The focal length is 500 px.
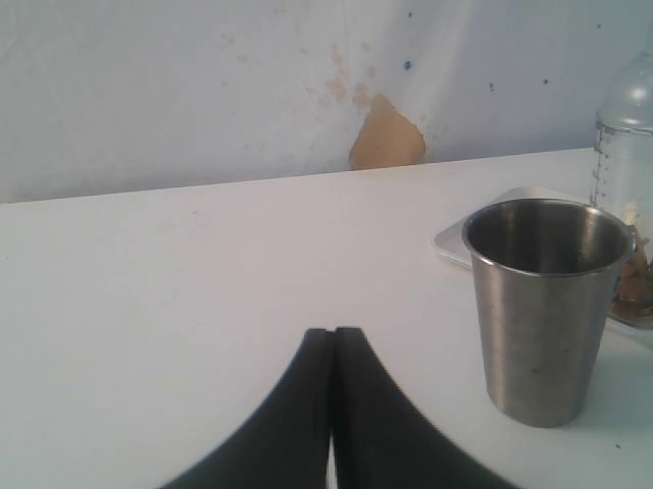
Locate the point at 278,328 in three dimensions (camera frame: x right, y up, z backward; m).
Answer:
(-0.041, -0.093, -0.440)

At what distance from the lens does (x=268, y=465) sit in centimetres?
6.4

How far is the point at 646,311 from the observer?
0.376 meters

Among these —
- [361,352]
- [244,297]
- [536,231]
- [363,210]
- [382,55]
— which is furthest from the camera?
[382,55]

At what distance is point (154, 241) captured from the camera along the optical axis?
621 millimetres

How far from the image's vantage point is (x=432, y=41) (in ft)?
2.263

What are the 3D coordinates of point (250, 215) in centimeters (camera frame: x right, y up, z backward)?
(-9.7, 0.9, -65.4)

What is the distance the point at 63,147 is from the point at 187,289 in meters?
0.439

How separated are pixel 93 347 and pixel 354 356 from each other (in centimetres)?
41.9

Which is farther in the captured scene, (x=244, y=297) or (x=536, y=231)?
(x=244, y=297)

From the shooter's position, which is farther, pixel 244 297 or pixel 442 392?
pixel 244 297

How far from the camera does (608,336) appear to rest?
0.374m

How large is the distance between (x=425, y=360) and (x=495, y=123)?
1.536 feet

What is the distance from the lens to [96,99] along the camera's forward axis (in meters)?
0.761

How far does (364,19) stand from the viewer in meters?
0.683

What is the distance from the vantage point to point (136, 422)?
36.7cm

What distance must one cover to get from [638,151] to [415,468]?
33.4 cm

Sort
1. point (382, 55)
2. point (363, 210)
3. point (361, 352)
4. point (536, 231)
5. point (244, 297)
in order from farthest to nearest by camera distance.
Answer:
point (382, 55)
point (363, 210)
point (244, 297)
point (536, 231)
point (361, 352)

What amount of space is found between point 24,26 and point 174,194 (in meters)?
0.309

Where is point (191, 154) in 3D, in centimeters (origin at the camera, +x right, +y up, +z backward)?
(-21.1, 10.7, -79.7)

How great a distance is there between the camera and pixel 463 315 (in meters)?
0.424

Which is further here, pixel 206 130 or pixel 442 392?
pixel 206 130

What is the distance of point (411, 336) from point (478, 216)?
14.3 centimetres
